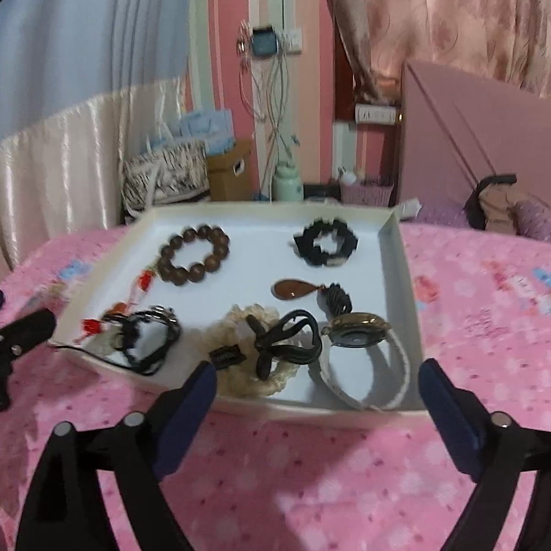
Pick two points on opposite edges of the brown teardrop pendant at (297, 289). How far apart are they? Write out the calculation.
Actual size ≈ 4.3 cm
Opposite edges: (272, 289), (318, 289)
Size in the image = 318 - 272 = 46 px
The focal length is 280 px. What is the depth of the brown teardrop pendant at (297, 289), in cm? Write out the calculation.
Depth = focal length × actual size / size in the image = 280 × 4.3 / 46 = 26.2 cm
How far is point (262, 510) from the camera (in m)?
0.13
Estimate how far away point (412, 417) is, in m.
0.15
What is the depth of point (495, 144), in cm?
78.8
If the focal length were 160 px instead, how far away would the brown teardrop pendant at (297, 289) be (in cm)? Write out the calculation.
Depth = focal length × actual size / size in the image = 160 × 4.3 / 46 = 15.0 cm
